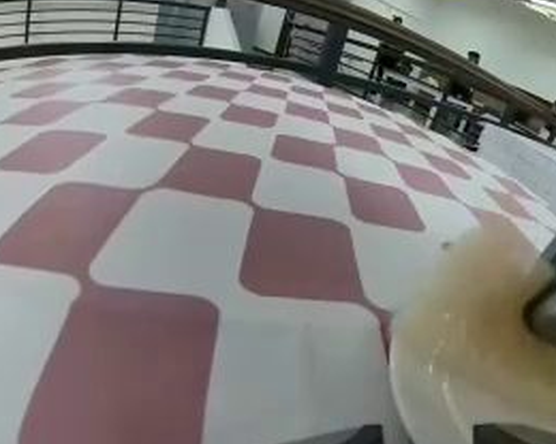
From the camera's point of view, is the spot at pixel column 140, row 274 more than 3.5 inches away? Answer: Yes
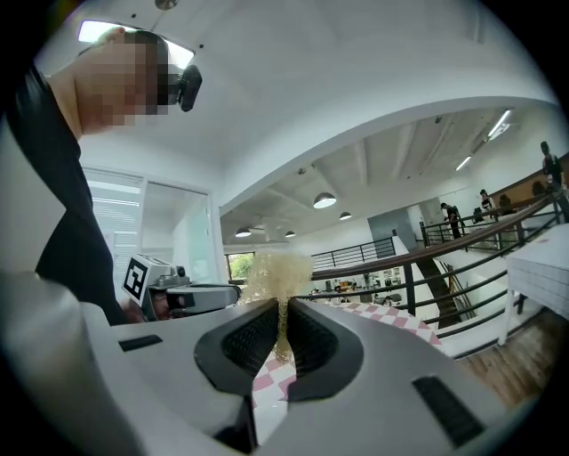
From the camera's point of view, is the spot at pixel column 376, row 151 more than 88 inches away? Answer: Yes
